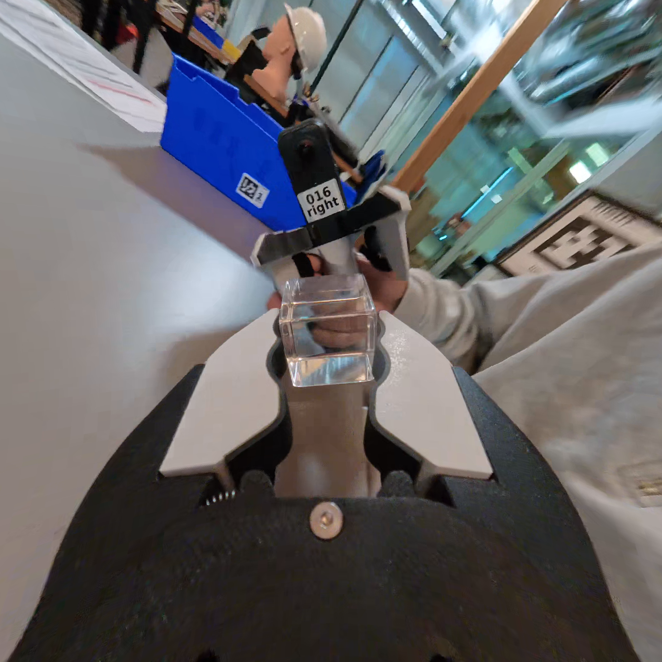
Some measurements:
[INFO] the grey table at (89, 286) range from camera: 17cm
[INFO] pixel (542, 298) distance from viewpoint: 32cm
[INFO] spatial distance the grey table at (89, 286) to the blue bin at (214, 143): 29cm
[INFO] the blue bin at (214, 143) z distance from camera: 37cm
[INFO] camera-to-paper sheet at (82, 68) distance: 39cm
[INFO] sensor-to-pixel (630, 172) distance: 226cm
